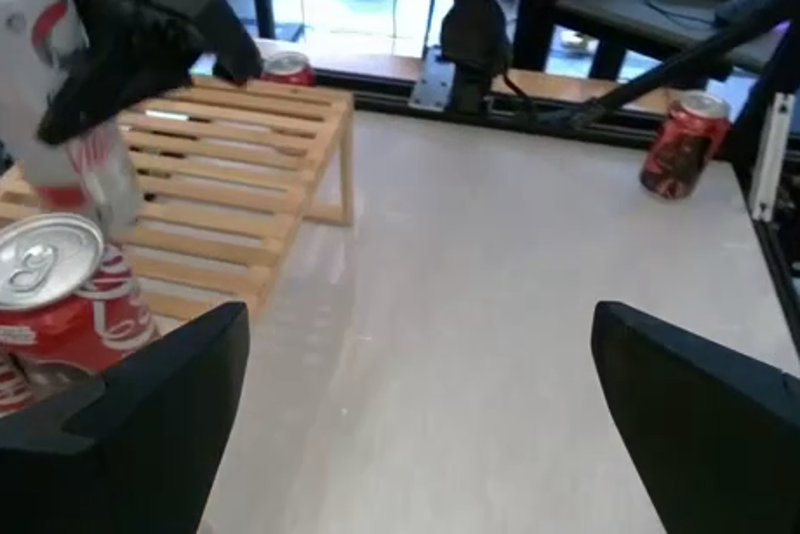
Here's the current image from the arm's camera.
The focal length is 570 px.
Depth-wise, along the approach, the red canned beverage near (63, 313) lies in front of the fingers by 10 centimetres.
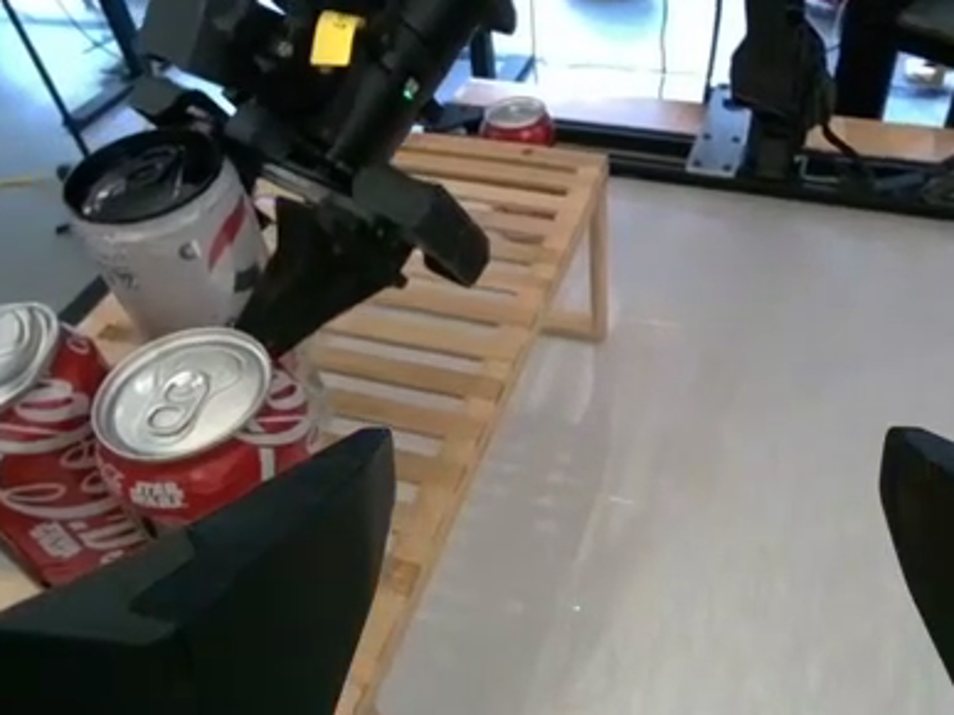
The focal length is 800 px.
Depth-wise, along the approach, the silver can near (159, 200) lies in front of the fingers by 18 centimetres.
